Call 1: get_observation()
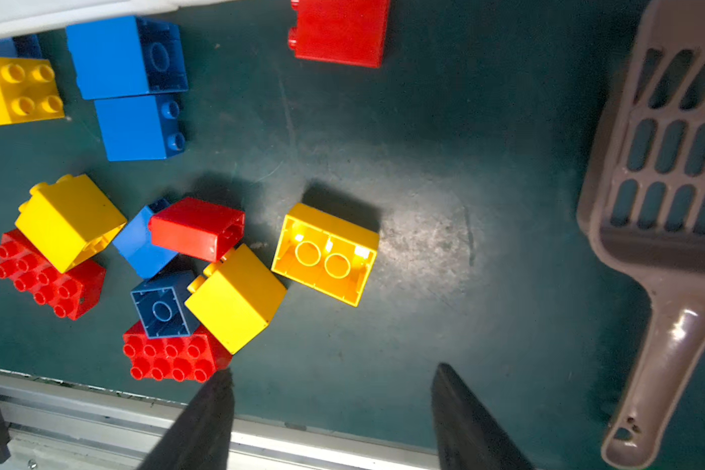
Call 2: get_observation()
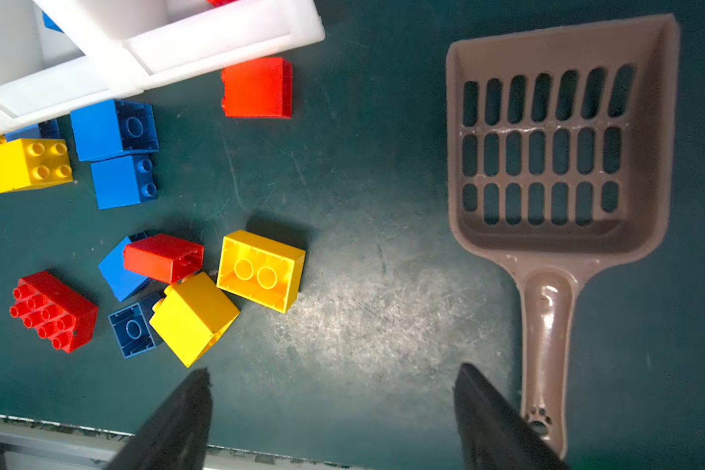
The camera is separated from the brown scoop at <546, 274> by 6.3 in.
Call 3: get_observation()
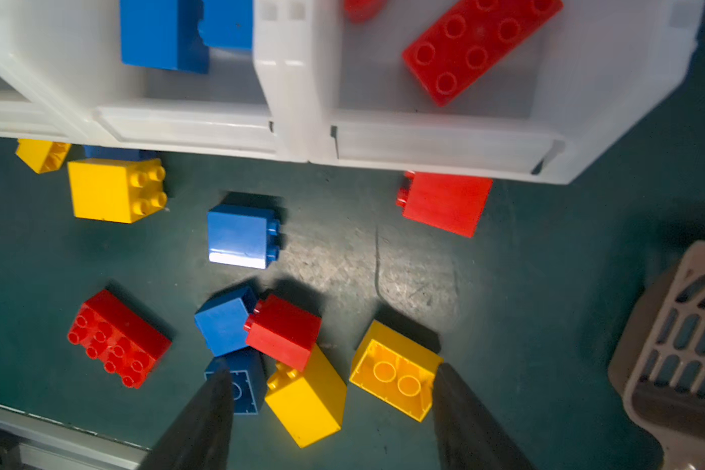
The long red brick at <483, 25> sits 6.1 in from the camera.
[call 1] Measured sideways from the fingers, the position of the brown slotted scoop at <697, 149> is 6.2 in right.
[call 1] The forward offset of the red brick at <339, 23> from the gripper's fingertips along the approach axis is 4.0 in.
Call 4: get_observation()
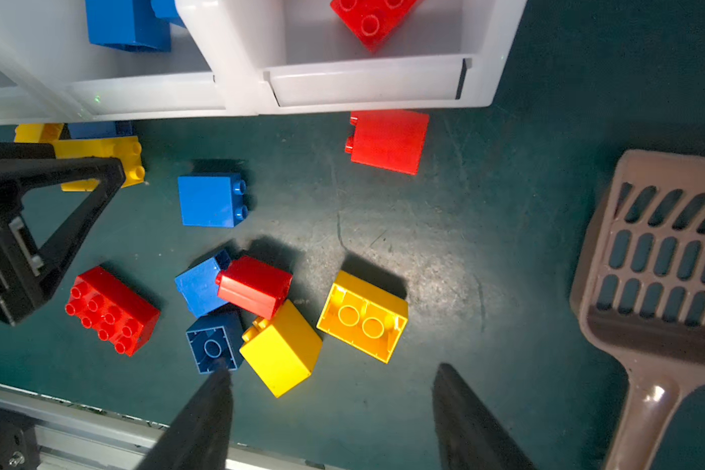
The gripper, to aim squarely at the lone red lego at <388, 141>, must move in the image up.
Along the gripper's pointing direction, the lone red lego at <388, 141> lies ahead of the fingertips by 4.8 in.
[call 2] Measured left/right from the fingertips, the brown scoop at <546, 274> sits 4.2 in right.
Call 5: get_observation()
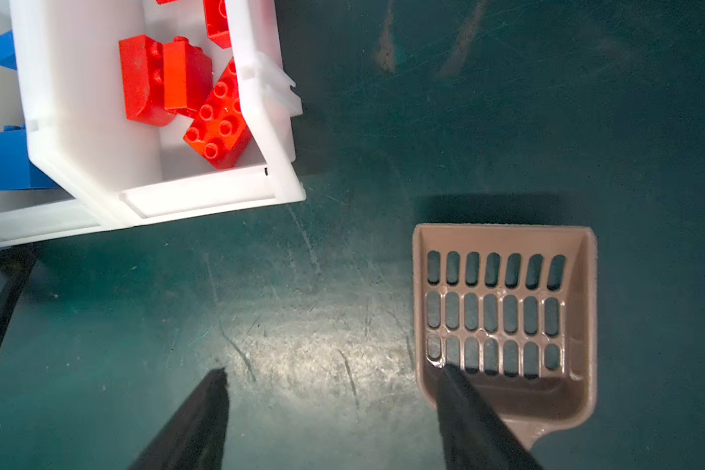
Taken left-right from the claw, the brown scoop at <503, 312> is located 4.2 in right.
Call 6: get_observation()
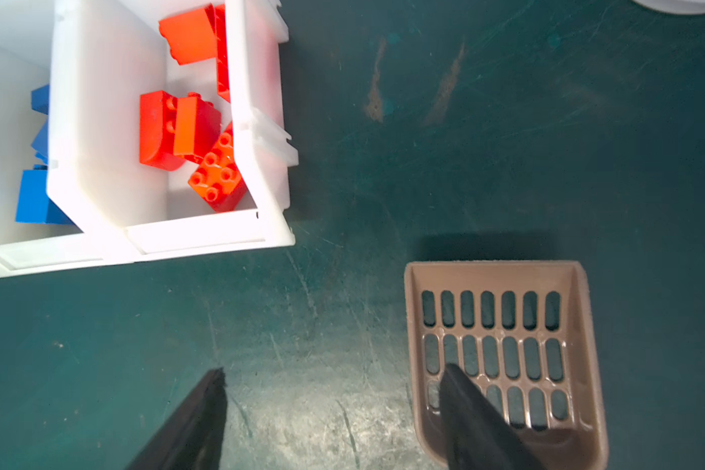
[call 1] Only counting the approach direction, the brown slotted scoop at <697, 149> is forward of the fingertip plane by 2.8 in.
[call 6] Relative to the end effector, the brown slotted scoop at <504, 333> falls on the right.
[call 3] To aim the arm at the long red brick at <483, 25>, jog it 2.9 in right and 3.2 in up.
